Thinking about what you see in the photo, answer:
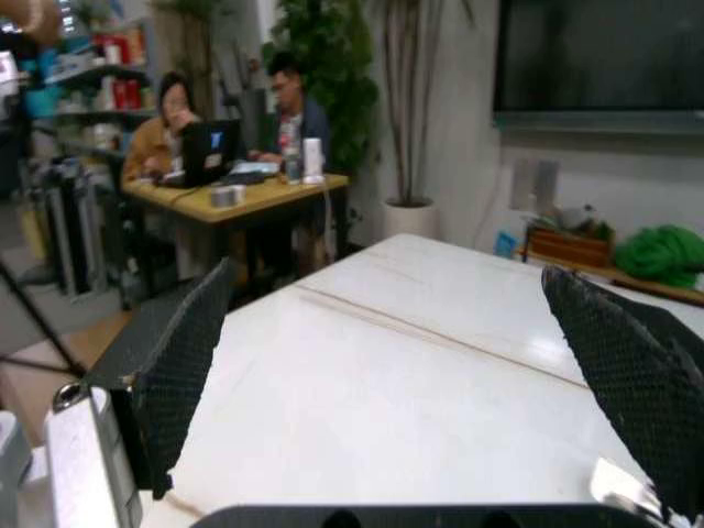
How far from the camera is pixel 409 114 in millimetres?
2471

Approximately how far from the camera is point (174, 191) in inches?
66.90

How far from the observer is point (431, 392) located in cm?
45.1

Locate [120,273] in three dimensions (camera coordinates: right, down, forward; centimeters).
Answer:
(-153.2, 3.3, 236.0)

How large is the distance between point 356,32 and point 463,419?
2.49m

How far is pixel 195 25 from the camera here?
131.47 inches

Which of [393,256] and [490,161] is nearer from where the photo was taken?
[393,256]

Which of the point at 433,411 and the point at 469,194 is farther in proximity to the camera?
the point at 469,194

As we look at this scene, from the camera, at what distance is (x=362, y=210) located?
3.16 m

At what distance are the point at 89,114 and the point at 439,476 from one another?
3542 millimetres

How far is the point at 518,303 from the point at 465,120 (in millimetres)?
1990

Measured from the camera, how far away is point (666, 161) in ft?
5.75

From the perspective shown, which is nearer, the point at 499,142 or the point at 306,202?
the point at 306,202

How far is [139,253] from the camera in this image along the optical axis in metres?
2.05

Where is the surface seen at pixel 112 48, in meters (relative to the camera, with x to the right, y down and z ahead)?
(-1.584, -1.091, 2.354)

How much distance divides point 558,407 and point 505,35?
206.2 centimetres

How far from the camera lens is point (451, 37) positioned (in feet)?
7.71

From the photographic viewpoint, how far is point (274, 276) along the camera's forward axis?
2.36m

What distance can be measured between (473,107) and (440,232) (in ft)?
2.27

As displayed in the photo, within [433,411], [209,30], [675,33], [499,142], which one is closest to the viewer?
[433,411]

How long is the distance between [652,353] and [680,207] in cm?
231.5

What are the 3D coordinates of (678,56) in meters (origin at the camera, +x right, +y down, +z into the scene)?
(1.469, -0.705, 1.587)

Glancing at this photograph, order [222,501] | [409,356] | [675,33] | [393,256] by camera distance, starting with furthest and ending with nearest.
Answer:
[675,33]
[393,256]
[409,356]
[222,501]
